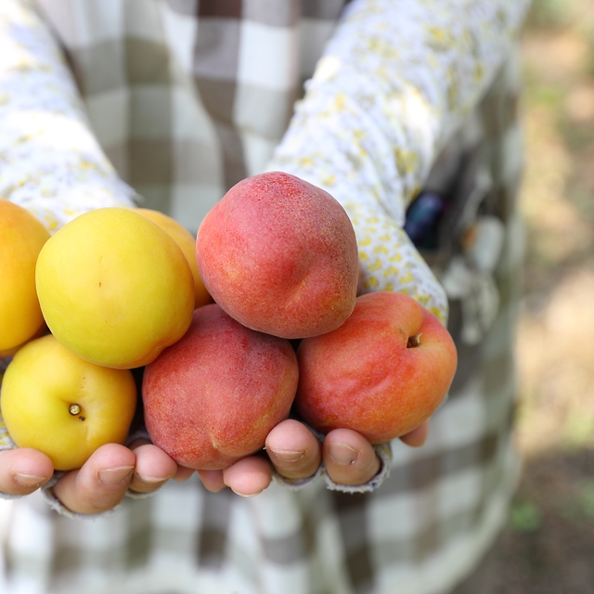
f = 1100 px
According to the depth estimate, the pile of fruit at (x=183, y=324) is 43.7cm from the camera.
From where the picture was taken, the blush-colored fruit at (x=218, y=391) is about 43.0cm away.
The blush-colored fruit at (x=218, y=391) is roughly 6.2cm across.
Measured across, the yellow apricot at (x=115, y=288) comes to 6.1cm.
